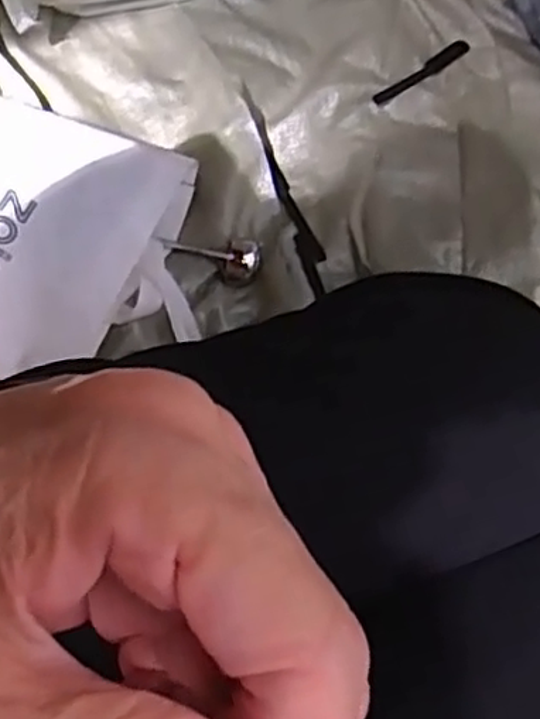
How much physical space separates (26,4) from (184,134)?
194 mm

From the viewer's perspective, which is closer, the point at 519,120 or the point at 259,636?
the point at 259,636

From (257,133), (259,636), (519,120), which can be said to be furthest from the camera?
(519,120)

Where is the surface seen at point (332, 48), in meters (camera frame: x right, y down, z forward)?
(0.064, -0.320, 0.868)

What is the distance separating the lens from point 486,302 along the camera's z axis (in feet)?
1.16

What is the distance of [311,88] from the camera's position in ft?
2.80

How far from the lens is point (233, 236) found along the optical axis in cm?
78.9

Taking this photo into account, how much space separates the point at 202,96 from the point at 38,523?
2.512 feet

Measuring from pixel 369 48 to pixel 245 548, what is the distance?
803 mm

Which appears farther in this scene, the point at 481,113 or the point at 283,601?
the point at 481,113

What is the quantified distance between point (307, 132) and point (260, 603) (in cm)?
76.0

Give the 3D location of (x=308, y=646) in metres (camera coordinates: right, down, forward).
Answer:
(0.006, 0.043, 0.127)

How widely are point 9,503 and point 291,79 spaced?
798 millimetres

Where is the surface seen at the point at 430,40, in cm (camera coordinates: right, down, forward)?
(16.8, -33.7, 89.6)

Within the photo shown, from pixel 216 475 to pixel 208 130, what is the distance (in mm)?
722

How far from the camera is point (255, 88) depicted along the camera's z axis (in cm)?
84.4

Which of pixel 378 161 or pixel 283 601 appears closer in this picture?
pixel 283 601

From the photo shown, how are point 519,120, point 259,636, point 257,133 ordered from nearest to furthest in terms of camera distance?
point 259,636 → point 257,133 → point 519,120

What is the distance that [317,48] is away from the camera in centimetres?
88.0

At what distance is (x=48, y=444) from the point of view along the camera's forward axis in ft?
0.42

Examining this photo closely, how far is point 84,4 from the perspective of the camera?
0.86 meters

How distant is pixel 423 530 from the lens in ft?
1.02

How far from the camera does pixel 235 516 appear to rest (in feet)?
0.42
